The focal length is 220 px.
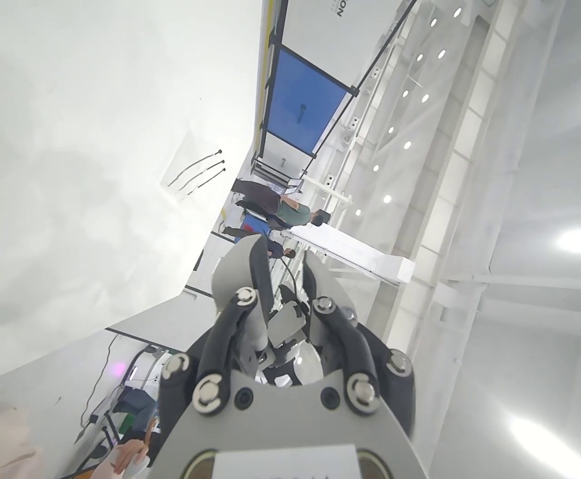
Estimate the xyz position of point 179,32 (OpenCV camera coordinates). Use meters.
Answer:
(-0.108, -0.221, 0.206)

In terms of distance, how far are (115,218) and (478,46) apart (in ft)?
18.448

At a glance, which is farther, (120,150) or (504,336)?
(504,336)

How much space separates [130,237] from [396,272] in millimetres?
3052

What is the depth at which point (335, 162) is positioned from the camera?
460.4 centimetres

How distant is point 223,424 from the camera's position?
54mm

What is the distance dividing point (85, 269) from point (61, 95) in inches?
7.33

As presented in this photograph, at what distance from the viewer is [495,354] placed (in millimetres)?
2013

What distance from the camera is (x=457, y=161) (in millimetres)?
2984

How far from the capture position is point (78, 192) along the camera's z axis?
0.603ft

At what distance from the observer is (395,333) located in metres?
2.866

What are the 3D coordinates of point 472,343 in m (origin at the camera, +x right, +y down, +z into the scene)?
(2.109, 1.070, 2.265)

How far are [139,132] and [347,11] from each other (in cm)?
214.9

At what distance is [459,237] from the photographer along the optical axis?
9.268 feet

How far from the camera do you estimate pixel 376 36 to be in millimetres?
1545

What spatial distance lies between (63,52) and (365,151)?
17.270 ft

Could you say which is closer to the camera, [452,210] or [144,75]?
[144,75]

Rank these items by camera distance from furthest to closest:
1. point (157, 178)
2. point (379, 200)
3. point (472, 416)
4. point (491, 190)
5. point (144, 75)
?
point (379, 200), point (491, 190), point (472, 416), point (157, 178), point (144, 75)

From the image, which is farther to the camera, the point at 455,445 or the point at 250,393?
the point at 455,445

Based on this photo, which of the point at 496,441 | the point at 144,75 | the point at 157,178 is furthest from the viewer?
the point at 496,441

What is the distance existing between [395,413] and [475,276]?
3.308m

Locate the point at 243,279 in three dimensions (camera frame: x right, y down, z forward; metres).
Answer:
(-0.020, 0.016, 0.103)

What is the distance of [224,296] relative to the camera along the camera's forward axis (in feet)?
0.327
